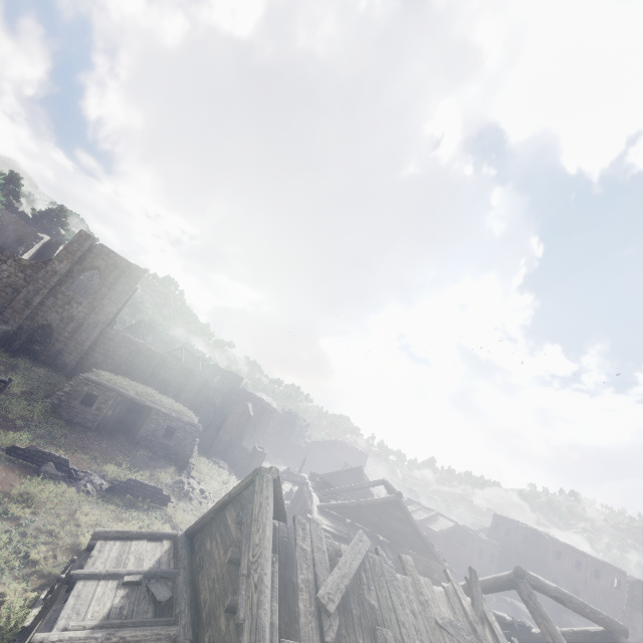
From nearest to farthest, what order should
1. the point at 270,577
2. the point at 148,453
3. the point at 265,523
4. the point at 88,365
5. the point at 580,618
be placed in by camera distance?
the point at 270,577, the point at 265,523, the point at 148,453, the point at 88,365, the point at 580,618

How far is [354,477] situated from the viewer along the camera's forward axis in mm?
33188

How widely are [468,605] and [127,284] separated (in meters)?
31.8

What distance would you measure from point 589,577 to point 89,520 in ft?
160

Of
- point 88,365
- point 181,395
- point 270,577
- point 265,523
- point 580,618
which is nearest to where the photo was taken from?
point 270,577

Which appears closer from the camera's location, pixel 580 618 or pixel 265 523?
pixel 265 523

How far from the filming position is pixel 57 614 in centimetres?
656

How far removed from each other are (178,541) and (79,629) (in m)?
4.01

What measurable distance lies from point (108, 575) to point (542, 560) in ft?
150

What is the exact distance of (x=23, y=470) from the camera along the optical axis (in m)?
14.4

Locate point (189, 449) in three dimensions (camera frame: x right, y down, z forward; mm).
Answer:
(-9580, 9289, 23312)

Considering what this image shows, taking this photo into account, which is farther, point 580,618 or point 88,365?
point 580,618

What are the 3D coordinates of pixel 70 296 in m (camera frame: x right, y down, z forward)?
(-21.17, -2.08, 27.16)

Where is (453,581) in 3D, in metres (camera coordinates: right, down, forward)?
(3.47, 6.82, 8.44)

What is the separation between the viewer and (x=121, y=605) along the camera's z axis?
677 cm

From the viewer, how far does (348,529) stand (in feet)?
60.0

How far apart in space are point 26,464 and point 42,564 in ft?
19.5

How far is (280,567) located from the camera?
609 centimetres

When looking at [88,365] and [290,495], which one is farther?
[290,495]

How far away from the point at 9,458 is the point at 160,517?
286 inches

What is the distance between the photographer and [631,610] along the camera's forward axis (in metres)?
23.5

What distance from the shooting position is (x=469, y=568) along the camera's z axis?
8812 millimetres

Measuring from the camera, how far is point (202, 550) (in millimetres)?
8484
